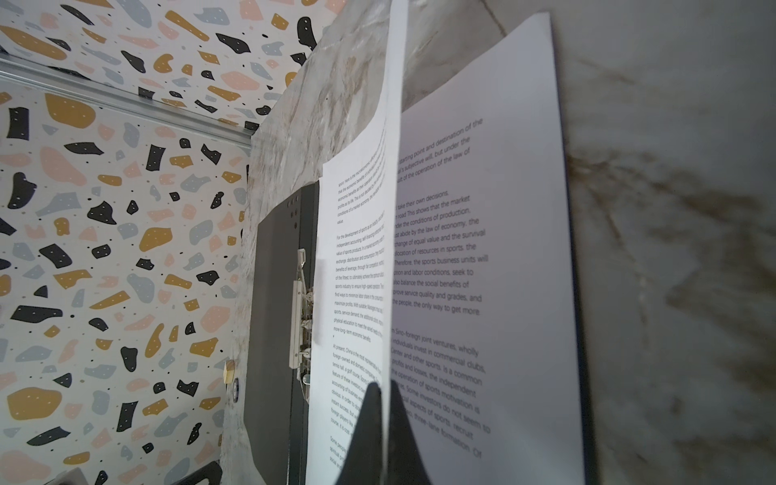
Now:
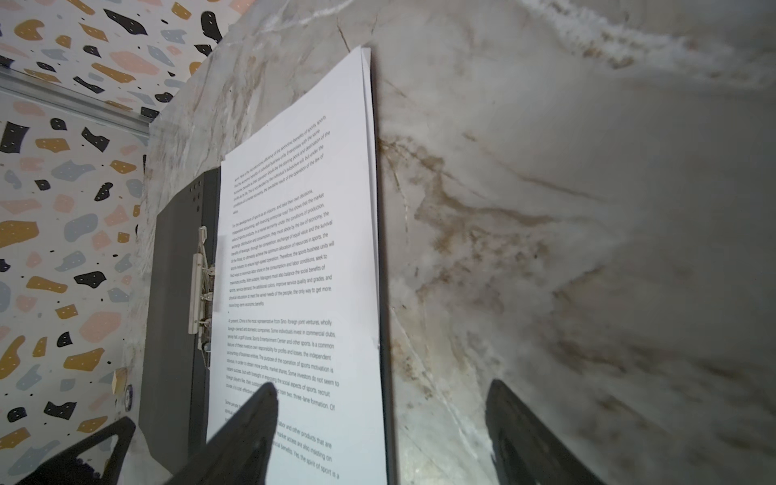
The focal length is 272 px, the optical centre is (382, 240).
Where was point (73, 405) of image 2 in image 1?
[196, 385]
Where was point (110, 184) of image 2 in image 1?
[222, 193]
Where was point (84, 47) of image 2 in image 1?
[201, 73]
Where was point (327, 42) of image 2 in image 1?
[459, 21]
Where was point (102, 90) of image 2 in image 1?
[215, 109]
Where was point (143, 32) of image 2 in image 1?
[247, 49]
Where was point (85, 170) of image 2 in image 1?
[204, 182]
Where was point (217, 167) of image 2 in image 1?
[314, 183]
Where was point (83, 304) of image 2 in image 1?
[202, 298]
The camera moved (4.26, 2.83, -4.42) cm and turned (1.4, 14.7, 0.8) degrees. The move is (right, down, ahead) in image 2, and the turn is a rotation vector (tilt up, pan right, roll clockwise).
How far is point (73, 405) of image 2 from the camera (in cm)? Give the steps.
Same point in image 1: (196, 385)
Lens distortion: small, but non-square pixels can throw off triangulation
Depth ≈ 52.8 cm
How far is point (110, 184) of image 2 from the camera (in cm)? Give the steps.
Same point in image 1: (222, 193)
Lens distortion: small
Corrected for the turn = (222, 193) rotated by (-1.4, -14.7, -0.8) degrees = (109, 193)
Shift in y = 193 - 184 = 9 px, too small to triangulate
Depth ≈ 57.9 cm
